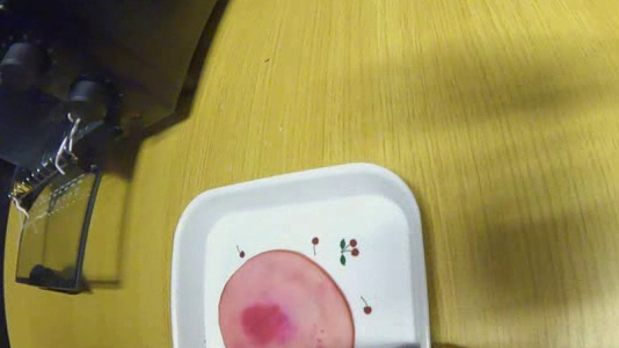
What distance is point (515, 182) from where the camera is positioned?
153 millimetres

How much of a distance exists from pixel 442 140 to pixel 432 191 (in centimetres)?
3.1

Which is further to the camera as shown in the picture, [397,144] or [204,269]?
[204,269]

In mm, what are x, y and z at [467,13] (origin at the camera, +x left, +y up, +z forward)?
(-89, 117, 202)

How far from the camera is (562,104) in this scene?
0.502 feet

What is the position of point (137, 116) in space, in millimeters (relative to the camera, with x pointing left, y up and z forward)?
(137, 51, 271)

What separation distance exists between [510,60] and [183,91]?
0.261 meters

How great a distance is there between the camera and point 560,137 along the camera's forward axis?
0.149m

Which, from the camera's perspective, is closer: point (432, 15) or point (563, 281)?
point (563, 281)

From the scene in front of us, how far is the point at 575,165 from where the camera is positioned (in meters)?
0.140

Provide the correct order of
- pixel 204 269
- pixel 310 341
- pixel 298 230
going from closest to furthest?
1. pixel 310 341
2. pixel 298 230
3. pixel 204 269

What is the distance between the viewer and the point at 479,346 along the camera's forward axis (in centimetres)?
13.6

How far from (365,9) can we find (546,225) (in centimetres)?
20.3

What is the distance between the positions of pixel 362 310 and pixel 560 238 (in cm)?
9.9

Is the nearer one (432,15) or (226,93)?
(432,15)

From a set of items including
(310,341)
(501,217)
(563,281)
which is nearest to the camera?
(563,281)

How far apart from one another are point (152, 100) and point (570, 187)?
27.5 cm

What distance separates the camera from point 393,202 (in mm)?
177

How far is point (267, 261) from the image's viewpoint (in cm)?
20.3

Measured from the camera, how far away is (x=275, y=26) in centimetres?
28.8

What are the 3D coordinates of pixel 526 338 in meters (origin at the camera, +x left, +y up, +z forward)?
(-0.087, -0.080, 0.126)

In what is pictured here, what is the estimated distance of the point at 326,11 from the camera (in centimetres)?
26.5

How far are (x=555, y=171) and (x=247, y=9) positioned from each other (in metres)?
0.303
